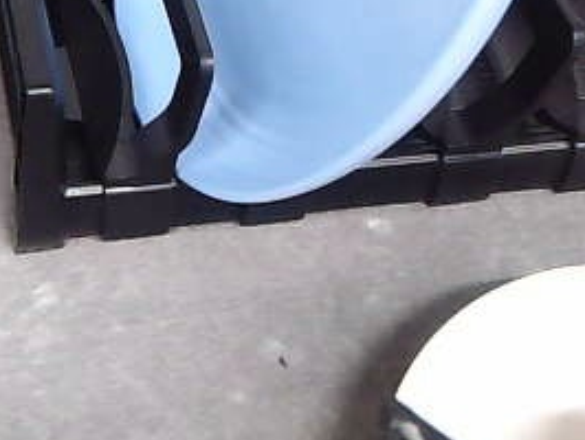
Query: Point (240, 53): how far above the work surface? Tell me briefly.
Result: Point (240, 53) is 1.6 inches above the work surface.
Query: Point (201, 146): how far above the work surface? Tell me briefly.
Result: Measured up from the work surface, point (201, 146) is at 1.2 inches.
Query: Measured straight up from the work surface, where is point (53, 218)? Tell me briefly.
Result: Relative to the work surface, the height of point (53, 218) is 0.6 inches.
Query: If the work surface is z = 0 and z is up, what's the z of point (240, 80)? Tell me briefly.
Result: Point (240, 80) is 1.5 inches above the work surface.
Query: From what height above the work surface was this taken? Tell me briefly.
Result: The camera is 11.3 inches above the work surface.
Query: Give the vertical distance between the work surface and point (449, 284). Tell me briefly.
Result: Point (449, 284) is 0.0 inches above the work surface.
